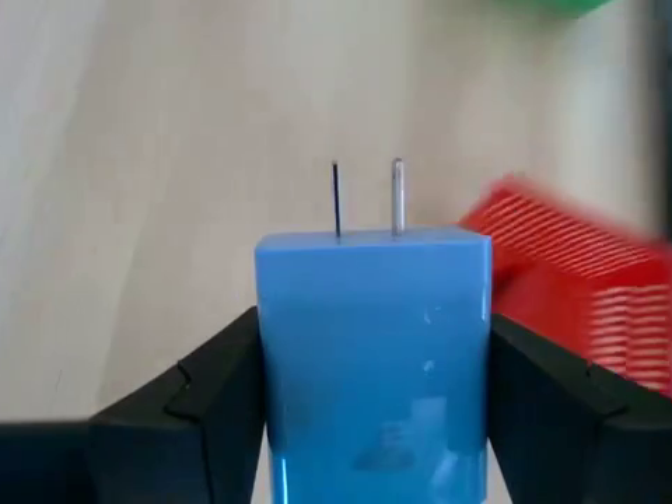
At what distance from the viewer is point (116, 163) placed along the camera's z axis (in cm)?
23.9

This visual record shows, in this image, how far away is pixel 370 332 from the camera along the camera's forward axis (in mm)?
86

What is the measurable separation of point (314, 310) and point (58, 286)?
0.614ft

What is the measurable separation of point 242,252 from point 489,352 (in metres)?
0.184

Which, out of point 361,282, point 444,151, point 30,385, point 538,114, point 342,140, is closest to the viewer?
point 361,282

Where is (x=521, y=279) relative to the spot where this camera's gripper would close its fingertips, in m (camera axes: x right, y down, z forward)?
(0.119, 0.001, 0.205)

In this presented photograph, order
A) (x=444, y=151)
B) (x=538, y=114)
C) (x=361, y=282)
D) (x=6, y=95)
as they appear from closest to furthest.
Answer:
(x=361, y=282), (x=6, y=95), (x=444, y=151), (x=538, y=114)

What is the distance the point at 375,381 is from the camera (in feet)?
0.286

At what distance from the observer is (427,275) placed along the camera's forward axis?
84mm

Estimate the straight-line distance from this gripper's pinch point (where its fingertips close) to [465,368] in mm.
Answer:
27

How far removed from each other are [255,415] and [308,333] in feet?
0.059

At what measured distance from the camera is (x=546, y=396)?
0.234 feet

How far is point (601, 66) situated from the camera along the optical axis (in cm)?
39.3

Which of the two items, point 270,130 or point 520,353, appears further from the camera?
point 270,130

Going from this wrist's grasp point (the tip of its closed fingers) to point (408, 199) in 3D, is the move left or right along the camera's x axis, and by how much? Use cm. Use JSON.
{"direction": "right", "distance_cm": 3.7}

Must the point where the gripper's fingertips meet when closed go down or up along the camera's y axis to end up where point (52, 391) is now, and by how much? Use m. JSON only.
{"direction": "down", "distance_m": 0.047}

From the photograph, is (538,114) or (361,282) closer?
(361,282)

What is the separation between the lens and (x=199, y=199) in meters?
0.251

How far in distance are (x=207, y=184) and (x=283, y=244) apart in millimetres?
183

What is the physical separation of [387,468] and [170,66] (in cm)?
25.0

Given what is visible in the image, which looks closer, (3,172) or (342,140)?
(3,172)

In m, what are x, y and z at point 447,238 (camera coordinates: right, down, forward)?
(0.021, -0.003, 0.086)

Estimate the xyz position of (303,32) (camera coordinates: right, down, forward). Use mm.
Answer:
(-21, -144, 295)

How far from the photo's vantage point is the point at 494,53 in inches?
13.86

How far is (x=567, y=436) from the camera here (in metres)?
0.066

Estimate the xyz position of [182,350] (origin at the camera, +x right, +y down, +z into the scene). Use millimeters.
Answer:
(-79, 51, 232)
